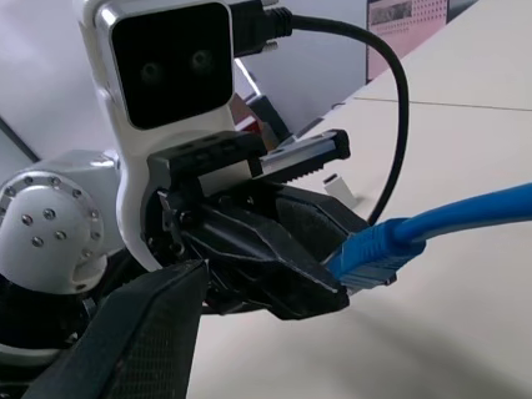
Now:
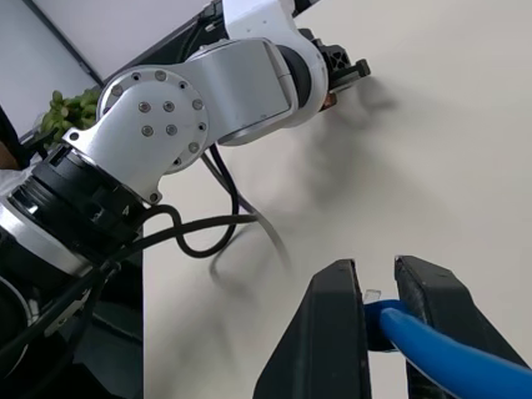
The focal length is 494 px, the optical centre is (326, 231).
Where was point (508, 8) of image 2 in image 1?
[493, 127]
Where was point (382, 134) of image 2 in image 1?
hidden
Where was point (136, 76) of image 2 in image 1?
moved
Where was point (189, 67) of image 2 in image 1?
moved
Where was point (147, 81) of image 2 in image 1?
moved
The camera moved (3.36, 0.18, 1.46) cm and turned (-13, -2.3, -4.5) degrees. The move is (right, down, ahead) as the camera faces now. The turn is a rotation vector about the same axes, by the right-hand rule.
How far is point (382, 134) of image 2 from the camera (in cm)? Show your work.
Same point in image 1: hidden, so can't triangulate
Estimated depth ≈ 36.5 cm
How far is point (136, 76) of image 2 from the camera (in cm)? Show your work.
Same point in image 1: it moved, so can't triangulate
Estimated depth ≈ 25.6 cm
